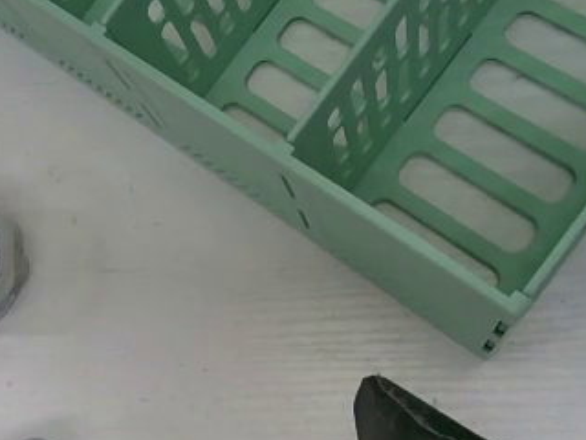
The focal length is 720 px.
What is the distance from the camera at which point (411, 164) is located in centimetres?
30.4

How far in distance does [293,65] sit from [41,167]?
0.127 meters

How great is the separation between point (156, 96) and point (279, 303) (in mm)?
98

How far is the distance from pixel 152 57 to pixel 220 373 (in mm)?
128

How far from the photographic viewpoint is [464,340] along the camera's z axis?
0.269 metres

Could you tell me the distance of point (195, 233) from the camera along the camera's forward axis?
0.314 meters

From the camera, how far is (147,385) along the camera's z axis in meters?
0.296

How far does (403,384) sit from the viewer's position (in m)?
0.281

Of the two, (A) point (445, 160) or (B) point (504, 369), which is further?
(A) point (445, 160)

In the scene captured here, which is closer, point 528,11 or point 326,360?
point 326,360

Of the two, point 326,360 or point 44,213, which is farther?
point 44,213

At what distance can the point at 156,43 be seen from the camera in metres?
0.278

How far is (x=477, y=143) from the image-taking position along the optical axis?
302 mm

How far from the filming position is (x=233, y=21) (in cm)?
31.5

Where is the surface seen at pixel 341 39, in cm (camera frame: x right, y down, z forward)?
(1.9, -7.6, 32.5)

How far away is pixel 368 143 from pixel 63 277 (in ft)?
0.483

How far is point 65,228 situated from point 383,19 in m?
0.174

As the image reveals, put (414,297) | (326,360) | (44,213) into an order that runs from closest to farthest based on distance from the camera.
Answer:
(414,297), (326,360), (44,213)

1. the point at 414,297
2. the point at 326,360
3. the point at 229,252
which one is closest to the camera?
the point at 414,297

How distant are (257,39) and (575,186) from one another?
146 millimetres

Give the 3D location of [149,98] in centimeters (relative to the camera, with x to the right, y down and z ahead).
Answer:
(-5.3, -4.5, 26.8)

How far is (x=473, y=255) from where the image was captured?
289 mm

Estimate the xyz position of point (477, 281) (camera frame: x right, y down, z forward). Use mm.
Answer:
(48, 17, 197)
